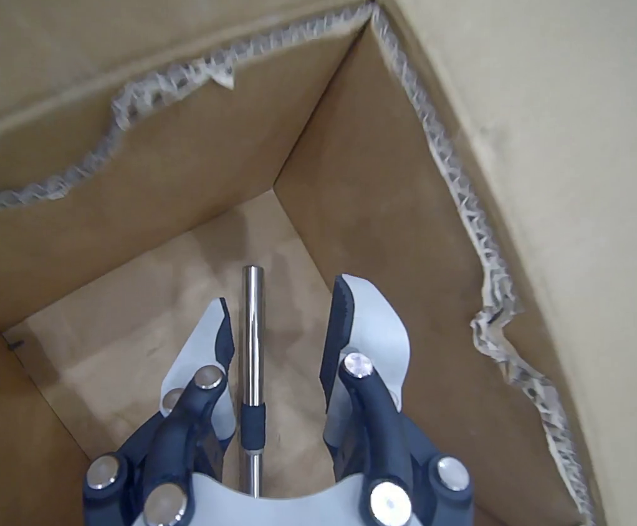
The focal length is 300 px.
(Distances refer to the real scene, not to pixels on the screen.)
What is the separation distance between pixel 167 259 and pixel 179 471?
18.8 centimetres

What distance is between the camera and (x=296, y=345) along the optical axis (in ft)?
0.790

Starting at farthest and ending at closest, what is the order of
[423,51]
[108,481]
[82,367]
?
1. [82,367]
2. [423,51]
3. [108,481]

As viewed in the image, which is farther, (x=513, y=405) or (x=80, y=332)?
(x=80, y=332)

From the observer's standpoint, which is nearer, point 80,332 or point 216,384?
point 216,384

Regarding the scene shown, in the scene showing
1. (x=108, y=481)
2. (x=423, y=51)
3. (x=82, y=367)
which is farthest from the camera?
(x=82, y=367)

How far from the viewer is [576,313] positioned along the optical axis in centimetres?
11.8

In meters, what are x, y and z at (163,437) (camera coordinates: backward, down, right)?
(-0.066, 0.042, -0.037)

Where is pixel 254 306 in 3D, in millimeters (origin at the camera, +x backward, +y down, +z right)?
(-218, 34, -48)

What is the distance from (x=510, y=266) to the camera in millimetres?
116

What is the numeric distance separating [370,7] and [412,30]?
0.70 inches

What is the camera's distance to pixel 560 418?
12.6 centimetres

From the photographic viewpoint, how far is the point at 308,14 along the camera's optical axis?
97 mm

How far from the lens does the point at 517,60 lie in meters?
0.111

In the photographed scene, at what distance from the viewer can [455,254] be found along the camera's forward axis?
127 millimetres

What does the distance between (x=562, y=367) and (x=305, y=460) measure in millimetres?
199

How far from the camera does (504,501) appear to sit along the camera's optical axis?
0.610ft

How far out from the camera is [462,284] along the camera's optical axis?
0.132 meters

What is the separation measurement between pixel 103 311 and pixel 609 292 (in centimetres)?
28.5

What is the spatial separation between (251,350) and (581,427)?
18.4 centimetres

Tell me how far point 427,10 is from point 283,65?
0.051 meters

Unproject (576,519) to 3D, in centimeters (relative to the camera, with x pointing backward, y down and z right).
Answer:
(-13.7, 12.6, 12.9)
